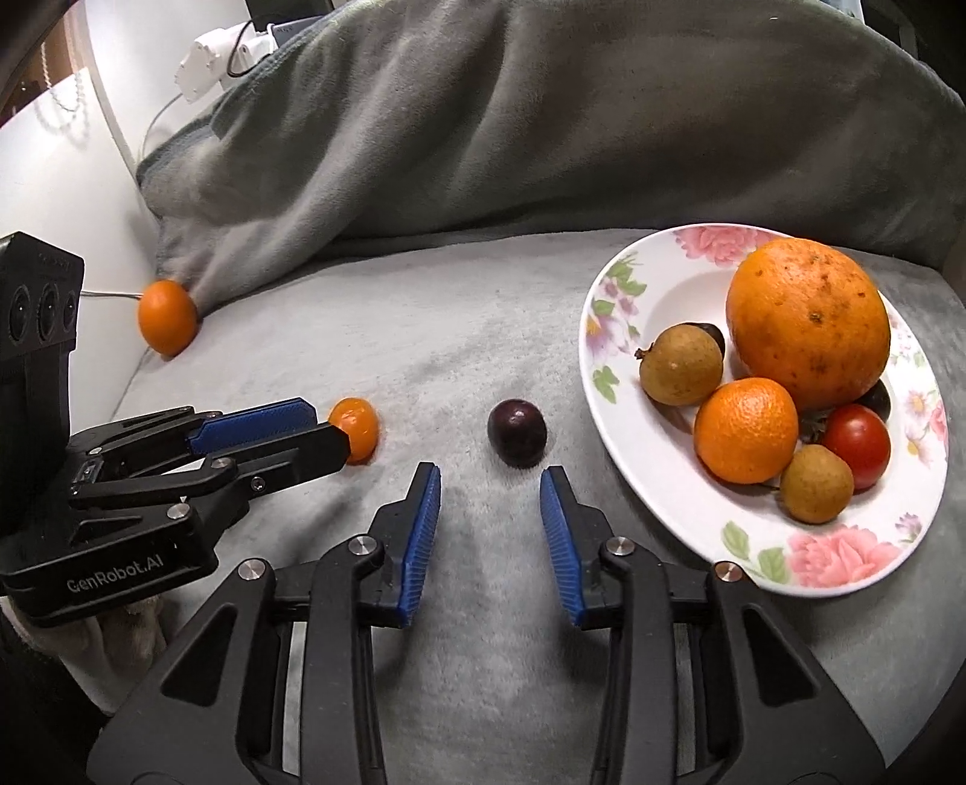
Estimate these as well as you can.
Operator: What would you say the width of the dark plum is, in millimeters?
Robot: About 21 mm.
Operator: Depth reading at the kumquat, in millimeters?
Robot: About 146 mm.
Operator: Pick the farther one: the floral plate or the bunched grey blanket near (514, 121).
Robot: The bunched grey blanket.
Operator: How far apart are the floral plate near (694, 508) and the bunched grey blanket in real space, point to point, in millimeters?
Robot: About 206 mm.
